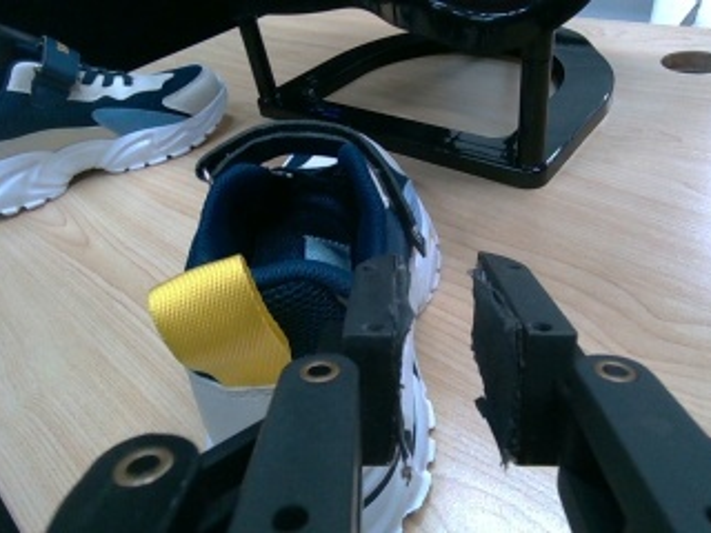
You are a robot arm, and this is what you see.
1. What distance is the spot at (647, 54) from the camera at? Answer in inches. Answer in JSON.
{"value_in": 15.7}
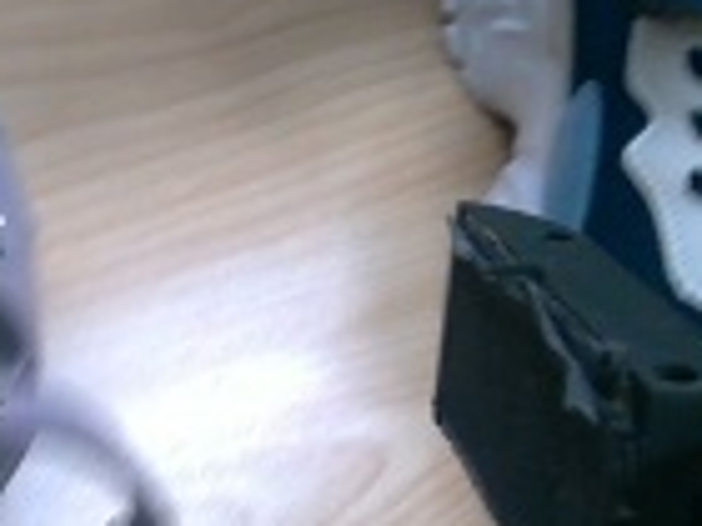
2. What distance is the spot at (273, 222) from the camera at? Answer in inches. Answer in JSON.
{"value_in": 10.3}
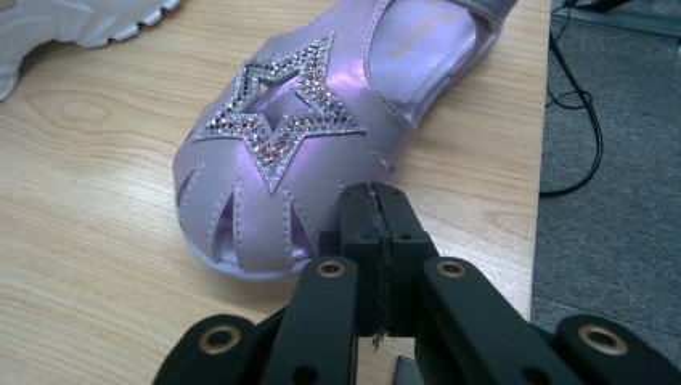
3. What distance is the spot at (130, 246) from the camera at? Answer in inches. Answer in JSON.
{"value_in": 5.2}
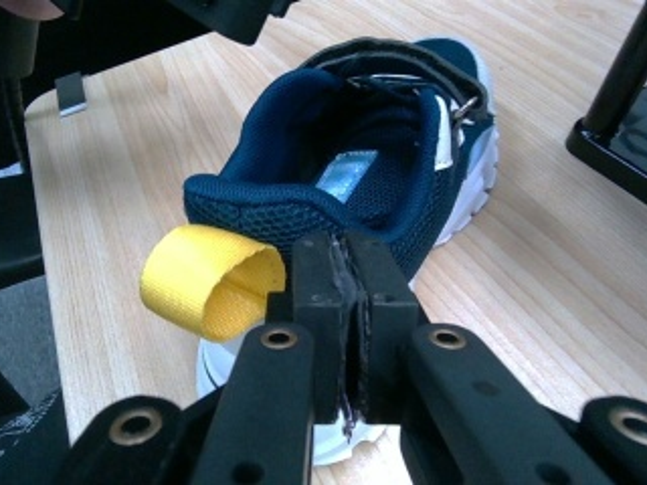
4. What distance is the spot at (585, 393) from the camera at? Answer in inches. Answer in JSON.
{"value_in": 6.7}
